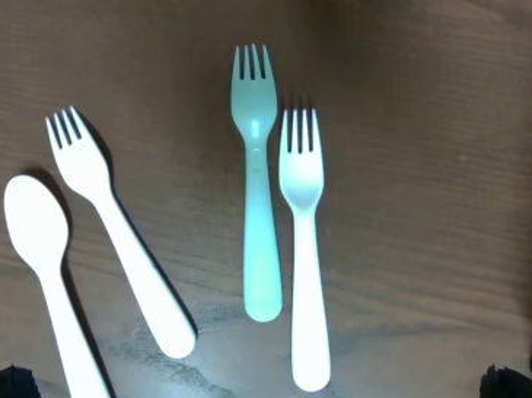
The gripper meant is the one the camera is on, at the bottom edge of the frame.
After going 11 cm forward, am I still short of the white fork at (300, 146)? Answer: yes
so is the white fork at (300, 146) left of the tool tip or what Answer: no
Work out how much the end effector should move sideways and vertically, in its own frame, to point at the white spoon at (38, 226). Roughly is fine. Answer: 12 cm left, then 5 cm down
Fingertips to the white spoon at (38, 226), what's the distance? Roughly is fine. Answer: ~22 cm
